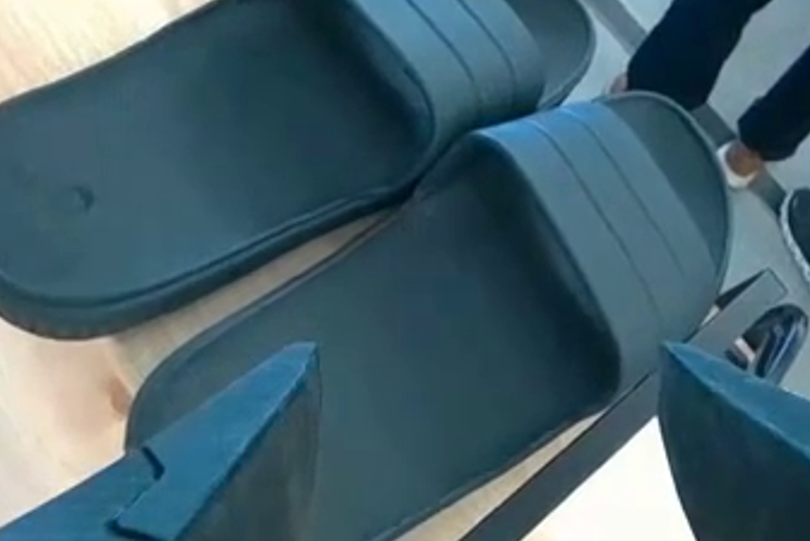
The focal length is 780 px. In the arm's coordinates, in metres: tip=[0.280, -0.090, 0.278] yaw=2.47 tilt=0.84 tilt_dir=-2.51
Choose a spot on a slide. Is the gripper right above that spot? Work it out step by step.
Slide: at (128, 186)
Where the gripper would land: (355, 490)
Error right in the image ≈ -0.071 m
Error up in the image ≈ 0.083 m
Image right, in the arm's axes = (cos(yaw), sin(yaw)) = (cos(2.47), sin(2.47)) = (-0.783, 0.622)
Image up, in the arm's axes = (-sin(yaw), cos(yaw)) = (-0.622, -0.783)
Move = error right * image right + error up * image up = -0.071 * (-0.783, 0.622) + 0.083 * (-0.622, -0.783) = (0.004, -0.109) m
Target = tip + move = (0.280, -0.090) + (0.004, -0.109) = (0.284, -0.199) m
Length of the move = sqrt(0.004^2 + (-0.109)^2) = 0.109 m
Lined up (within 0.02 m)? 0.109 >= 0.02, so no
